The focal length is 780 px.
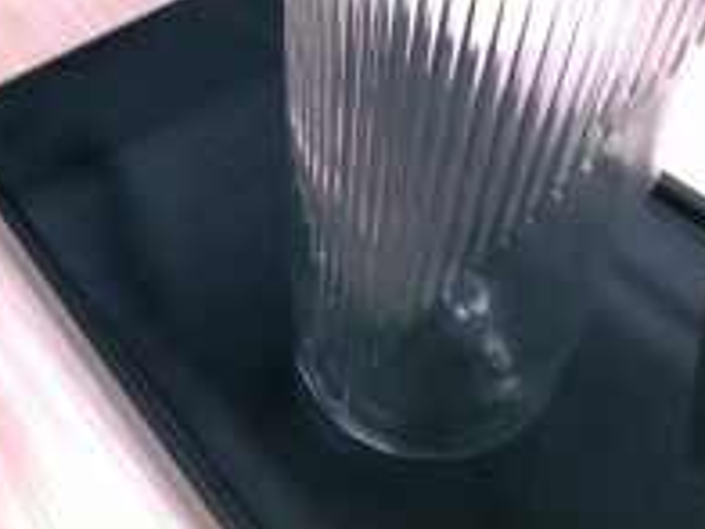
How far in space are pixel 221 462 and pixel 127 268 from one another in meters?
0.08

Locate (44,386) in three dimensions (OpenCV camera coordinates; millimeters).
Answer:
(-104, 42, 254)

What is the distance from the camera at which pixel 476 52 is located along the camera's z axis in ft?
0.40

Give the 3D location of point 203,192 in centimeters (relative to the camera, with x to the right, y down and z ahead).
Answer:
(-5.8, -2.8, 29.7)

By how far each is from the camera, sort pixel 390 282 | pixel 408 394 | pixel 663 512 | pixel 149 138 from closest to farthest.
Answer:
pixel 390 282 → pixel 408 394 → pixel 663 512 → pixel 149 138

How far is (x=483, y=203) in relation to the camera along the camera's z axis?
5.79 inches

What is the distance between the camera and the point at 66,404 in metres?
0.25

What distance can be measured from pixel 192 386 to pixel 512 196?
0.14 metres

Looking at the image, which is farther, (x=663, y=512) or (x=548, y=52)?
(x=663, y=512)

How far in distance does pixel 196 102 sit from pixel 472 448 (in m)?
0.19

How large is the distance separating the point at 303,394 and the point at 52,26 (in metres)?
0.25

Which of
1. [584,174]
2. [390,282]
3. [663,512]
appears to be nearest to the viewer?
[584,174]

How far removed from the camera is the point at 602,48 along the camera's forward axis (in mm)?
122

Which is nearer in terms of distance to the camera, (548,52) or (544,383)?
(548,52)

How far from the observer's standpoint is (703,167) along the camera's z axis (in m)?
0.33

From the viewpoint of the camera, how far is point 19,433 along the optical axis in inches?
9.57

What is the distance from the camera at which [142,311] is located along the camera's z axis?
0.26 metres

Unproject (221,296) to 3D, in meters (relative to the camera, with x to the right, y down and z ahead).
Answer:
(-0.046, 0.011, 0.268)

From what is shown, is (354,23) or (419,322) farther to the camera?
(419,322)

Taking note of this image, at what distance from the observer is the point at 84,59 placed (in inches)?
13.54

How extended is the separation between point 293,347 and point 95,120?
0.14 m

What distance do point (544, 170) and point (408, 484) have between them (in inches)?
4.74

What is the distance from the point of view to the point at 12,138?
31.1 centimetres
